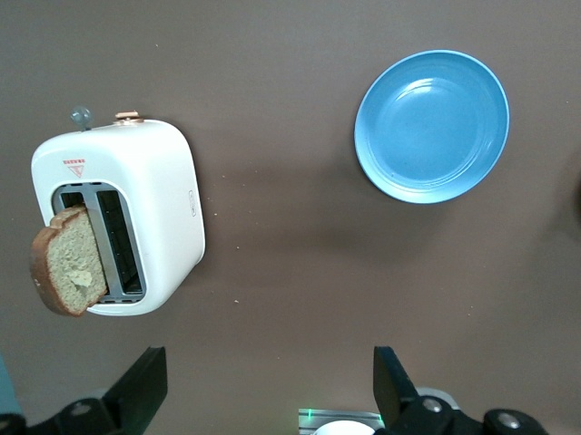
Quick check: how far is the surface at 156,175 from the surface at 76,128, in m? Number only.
0.221
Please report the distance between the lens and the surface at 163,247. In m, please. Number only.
0.411
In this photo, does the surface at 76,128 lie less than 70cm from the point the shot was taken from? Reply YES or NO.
YES.
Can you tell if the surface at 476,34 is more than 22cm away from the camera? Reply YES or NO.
YES.
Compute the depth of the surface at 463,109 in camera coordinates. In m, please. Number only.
0.466
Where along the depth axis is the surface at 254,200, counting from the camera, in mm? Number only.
538
